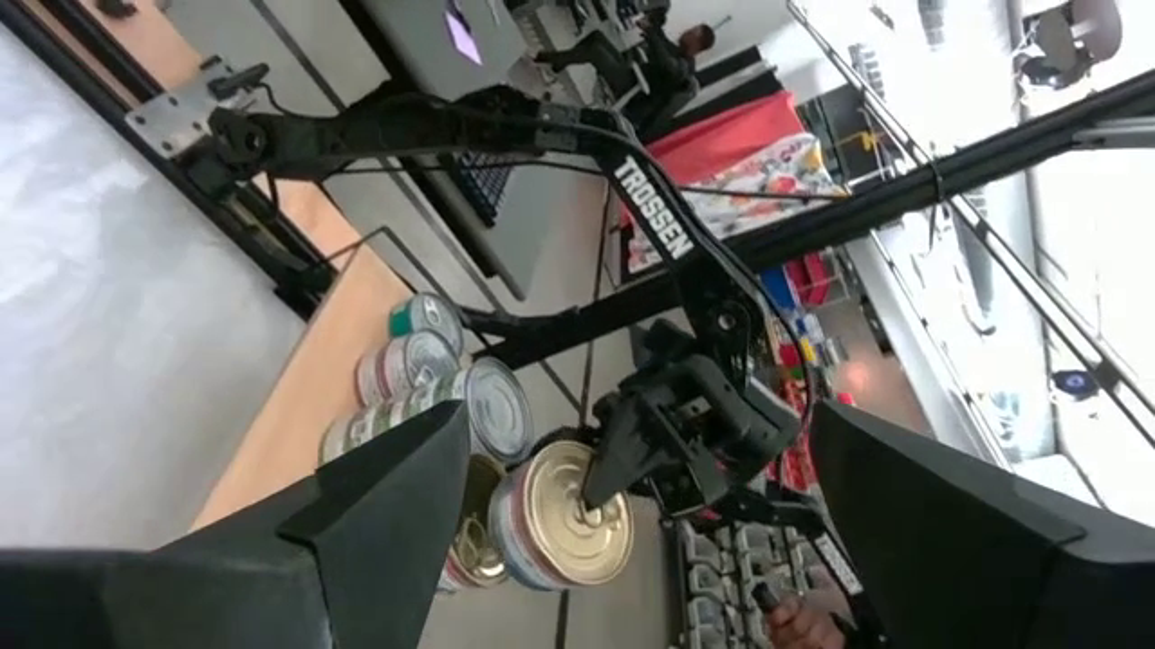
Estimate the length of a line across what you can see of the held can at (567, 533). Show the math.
True size ~ 8.9 cm
Opposite edges: (520, 467), (603, 583)
Apparent size = sqrt((603 - 520)**2 + (583 - 467)**2) = 143 px
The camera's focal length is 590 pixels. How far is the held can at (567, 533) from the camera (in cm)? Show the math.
Distance = focal length * true size / apparent size = 590 * 8.9 / 143 = 36.7 cm
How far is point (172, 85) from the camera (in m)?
0.671
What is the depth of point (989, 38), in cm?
349.7
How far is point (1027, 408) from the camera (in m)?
4.459
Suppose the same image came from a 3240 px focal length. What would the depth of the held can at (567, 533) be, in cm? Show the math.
Distance = focal length * true size / apparent size = 3240 * 8.9 / 143 = 201.7 cm
